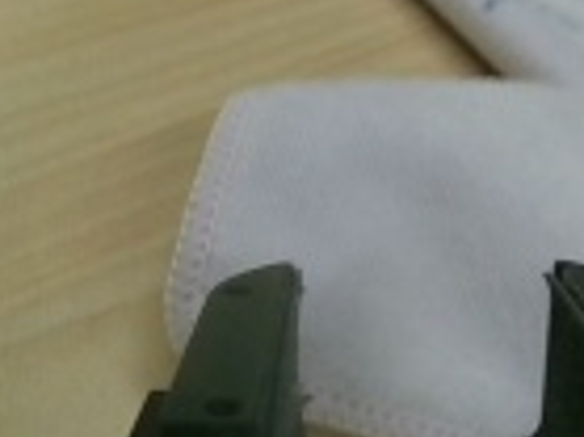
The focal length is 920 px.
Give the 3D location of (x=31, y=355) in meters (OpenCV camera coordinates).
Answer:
(-0.043, 0.023, 0.151)

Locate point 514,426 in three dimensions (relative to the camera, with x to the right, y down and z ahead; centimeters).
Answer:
(3.7, 3.4, 14.7)

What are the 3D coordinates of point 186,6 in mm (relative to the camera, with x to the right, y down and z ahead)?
(-24, -49, 220)

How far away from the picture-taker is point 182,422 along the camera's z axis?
7.3 cm

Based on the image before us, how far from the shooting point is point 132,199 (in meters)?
0.178

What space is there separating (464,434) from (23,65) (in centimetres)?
11.7

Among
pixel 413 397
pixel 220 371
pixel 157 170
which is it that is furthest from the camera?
pixel 157 170

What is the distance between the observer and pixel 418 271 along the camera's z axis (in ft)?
0.516

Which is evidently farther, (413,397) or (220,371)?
(413,397)

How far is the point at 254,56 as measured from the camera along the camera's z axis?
0.215 m

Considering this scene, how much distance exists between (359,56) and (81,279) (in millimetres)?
96

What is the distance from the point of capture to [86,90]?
0.634ft

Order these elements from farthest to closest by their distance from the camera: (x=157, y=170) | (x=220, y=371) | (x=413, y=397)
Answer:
1. (x=157, y=170)
2. (x=413, y=397)
3. (x=220, y=371)

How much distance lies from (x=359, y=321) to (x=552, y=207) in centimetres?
4.7

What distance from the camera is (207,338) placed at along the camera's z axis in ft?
0.285

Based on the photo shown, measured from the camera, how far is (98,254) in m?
0.168

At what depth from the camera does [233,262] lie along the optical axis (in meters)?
0.148

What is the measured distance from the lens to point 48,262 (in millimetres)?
164

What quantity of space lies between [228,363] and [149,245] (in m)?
0.093

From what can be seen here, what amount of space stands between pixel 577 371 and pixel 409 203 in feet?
0.240

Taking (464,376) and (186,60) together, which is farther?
(186,60)
